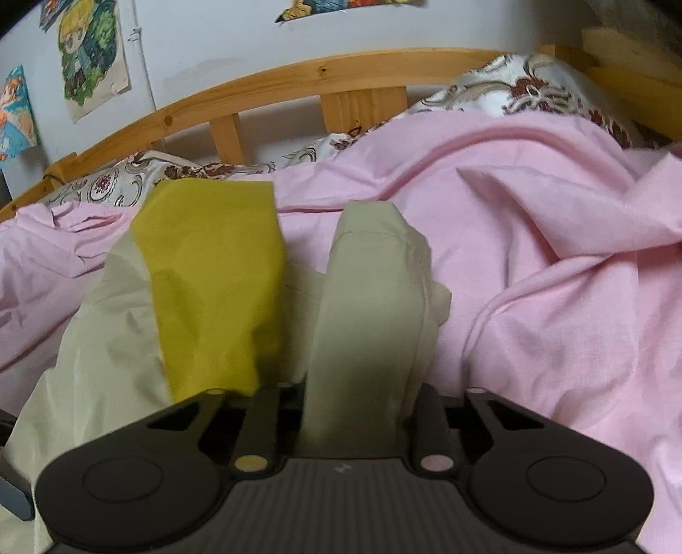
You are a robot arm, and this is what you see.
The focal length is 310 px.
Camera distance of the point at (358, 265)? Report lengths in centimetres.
10.2
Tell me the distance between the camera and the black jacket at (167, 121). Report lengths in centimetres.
No black jacket in this image.
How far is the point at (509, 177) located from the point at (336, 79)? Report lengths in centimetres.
32.5
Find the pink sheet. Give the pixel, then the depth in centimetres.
(533, 239), 15.5 centimeters
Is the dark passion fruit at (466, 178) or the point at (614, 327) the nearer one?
Not in the image.
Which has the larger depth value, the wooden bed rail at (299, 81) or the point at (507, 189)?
wooden bed rail at (299, 81)
